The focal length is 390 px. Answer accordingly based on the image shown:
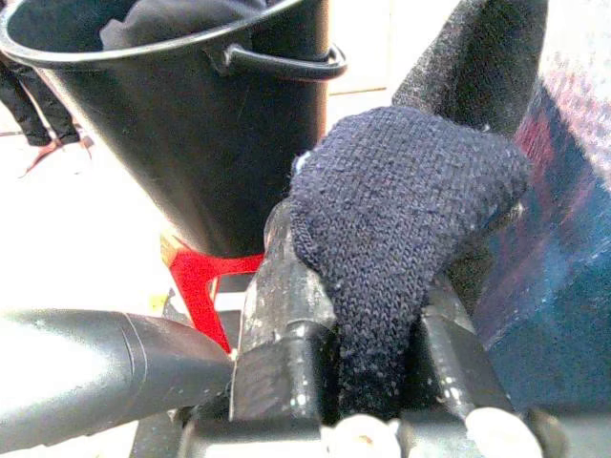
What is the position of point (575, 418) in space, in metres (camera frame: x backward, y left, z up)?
(-0.055, -0.038, -0.027)

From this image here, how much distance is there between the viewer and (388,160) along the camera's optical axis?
6.2 cm

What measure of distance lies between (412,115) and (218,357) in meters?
0.394

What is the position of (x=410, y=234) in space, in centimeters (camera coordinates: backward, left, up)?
(-5.9, -1.6, -0.1)

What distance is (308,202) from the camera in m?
0.061

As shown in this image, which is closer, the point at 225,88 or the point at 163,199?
the point at 225,88

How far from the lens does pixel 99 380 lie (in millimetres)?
265

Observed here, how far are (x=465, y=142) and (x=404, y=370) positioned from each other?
39 mm

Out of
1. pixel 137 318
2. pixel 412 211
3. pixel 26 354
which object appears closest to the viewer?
pixel 412 211

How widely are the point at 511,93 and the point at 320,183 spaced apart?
6.8cm

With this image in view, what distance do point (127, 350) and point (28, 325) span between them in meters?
0.071

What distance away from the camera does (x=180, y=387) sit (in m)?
0.345

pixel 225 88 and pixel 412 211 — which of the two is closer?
pixel 412 211

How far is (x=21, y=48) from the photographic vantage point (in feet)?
0.869

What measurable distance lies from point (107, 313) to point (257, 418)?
0.996 feet

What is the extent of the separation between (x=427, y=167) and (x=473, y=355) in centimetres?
2.9

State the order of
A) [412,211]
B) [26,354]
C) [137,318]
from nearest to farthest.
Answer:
[412,211], [26,354], [137,318]

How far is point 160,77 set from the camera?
0.838 ft

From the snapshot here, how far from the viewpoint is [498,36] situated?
9.1cm

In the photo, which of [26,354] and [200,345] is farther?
[200,345]

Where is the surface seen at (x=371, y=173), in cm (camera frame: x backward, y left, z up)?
(-6.2, -1.0, 0.8)

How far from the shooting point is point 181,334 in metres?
0.378

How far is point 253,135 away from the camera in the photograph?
31.9cm
